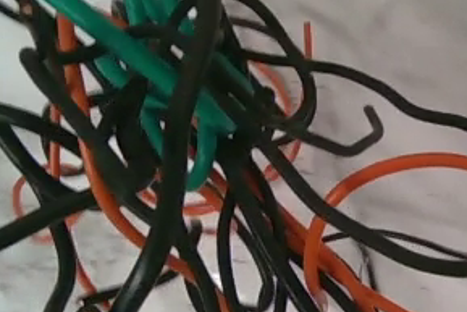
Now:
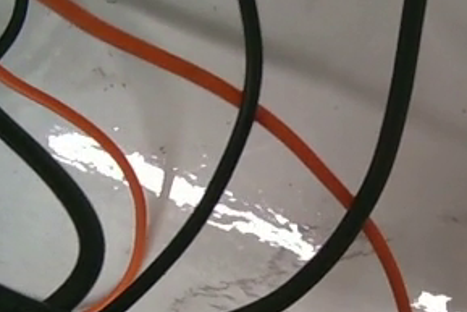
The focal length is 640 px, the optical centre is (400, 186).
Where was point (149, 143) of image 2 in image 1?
out of view
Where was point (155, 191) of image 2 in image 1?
out of view
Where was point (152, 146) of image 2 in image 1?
out of view
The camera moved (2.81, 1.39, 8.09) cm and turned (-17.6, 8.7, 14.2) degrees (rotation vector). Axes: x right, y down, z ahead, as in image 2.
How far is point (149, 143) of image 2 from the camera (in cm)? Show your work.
Same point in image 1: out of view, so can't triangulate
Depth by eye ≈ 10.9 cm
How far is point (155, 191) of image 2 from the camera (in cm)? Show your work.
Same point in image 1: out of view, so can't triangulate
Depth by eye ≈ 11.2 cm
